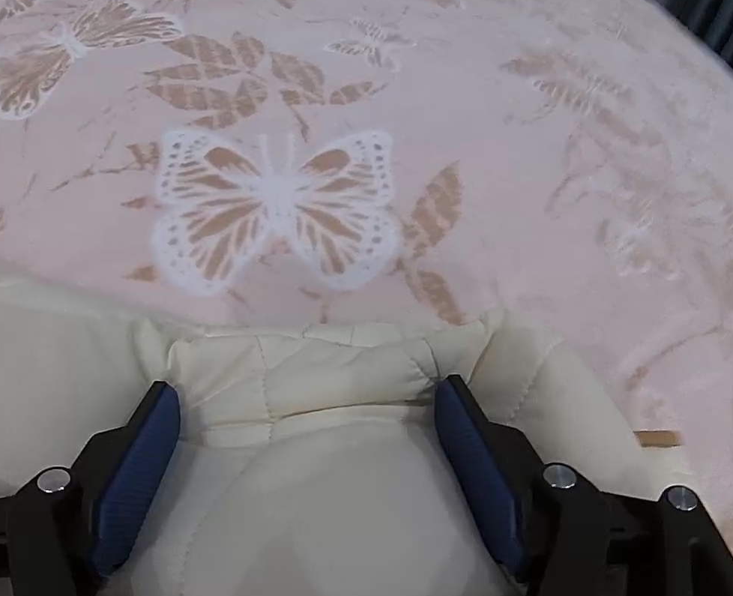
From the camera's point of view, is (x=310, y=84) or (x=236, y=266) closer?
(x=236, y=266)

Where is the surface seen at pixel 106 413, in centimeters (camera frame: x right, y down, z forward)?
(-8.0, 3.8, 12.5)

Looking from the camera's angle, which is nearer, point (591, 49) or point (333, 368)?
point (333, 368)

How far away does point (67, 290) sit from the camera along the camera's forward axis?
142 millimetres

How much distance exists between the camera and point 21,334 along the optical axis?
129mm

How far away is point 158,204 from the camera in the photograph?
0.17 metres

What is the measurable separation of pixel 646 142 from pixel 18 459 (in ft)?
1.32

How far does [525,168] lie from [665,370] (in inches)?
4.91

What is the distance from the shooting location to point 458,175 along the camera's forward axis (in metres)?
0.21

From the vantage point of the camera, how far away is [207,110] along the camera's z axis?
0.672 feet

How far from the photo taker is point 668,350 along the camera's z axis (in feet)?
0.60

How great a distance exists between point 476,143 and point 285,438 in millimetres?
176

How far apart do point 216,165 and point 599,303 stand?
0.18 meters

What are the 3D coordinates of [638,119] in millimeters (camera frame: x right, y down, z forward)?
(226, -137, 307)

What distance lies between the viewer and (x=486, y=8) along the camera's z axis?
1.196 ft

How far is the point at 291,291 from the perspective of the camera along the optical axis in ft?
0.53

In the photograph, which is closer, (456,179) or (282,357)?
(282,357)

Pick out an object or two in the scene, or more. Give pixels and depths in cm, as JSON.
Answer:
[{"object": "bed", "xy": [455, 43], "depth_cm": 29.8}]
